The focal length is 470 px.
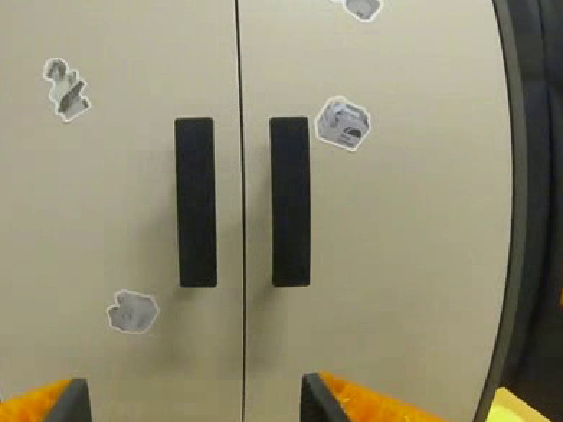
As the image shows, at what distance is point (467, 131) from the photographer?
1.335 ft

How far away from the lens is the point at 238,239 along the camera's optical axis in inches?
14.56

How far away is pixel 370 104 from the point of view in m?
0.384

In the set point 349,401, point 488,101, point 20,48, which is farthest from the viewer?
point 488,101

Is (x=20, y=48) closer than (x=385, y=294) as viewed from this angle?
Yes

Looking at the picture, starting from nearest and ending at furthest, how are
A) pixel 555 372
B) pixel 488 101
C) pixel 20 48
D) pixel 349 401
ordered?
pixel 349 401, pixel 20 48, pixel 488 101, pixel 555 372

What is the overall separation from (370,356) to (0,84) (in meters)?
0.437

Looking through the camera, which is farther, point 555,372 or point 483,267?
point 555,372

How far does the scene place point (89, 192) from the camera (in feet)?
1.145

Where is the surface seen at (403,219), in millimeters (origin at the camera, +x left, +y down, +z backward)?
(-111, 10, -405)

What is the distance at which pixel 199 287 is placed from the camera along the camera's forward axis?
37.1 cm

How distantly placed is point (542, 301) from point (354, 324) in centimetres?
96.4

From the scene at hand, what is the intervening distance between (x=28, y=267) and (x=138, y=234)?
106 mm

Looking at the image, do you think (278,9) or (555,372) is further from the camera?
(555,372)

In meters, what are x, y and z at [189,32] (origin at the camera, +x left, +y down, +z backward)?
(0.072, -0.166, -0.346)

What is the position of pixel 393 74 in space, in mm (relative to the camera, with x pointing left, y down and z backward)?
(-104, -135, -388)

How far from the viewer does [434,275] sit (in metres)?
0.421

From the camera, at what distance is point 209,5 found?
346 mm

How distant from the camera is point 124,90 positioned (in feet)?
1.127

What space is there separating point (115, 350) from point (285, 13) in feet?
1.182

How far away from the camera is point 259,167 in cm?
36.6

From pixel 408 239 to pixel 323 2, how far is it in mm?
249

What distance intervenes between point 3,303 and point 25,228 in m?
0.084
